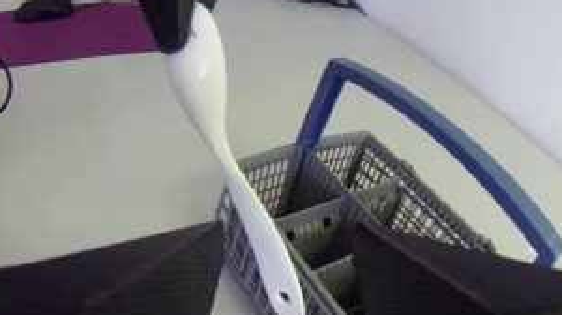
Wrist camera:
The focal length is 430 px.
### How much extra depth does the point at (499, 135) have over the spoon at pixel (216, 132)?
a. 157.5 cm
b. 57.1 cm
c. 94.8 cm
b.

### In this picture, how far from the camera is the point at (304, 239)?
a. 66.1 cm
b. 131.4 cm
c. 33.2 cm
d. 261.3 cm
c.

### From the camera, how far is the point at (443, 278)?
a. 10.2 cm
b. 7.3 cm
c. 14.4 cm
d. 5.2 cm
b.

